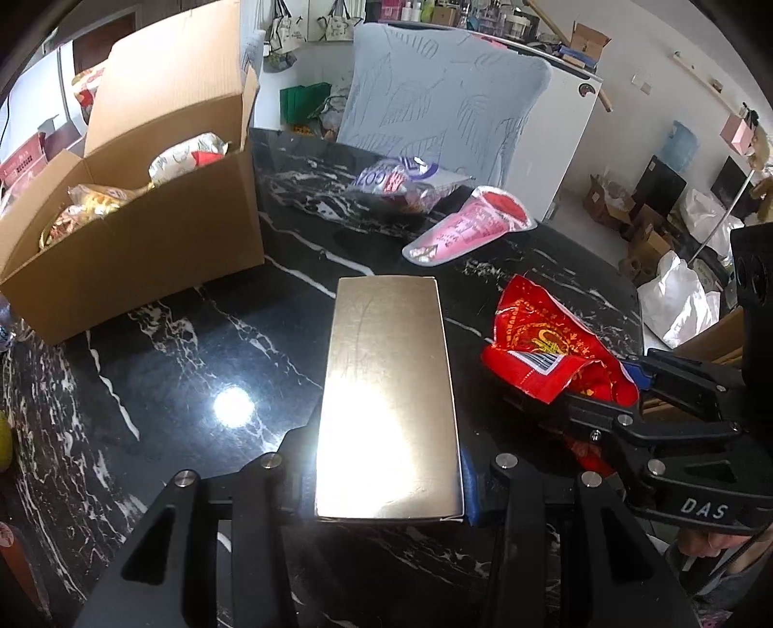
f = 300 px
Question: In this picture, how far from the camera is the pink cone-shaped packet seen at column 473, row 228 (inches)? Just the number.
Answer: 8.8

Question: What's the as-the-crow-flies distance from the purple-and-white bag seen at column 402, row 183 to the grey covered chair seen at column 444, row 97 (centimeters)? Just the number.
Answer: 46.2

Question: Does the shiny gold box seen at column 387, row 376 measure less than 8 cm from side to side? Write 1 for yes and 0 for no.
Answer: 1

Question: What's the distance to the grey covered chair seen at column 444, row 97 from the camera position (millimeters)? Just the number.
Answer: 467

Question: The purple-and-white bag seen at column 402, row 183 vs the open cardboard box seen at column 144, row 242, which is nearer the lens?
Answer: open cardboard box

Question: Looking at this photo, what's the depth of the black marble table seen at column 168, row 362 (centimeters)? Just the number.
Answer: 14.6

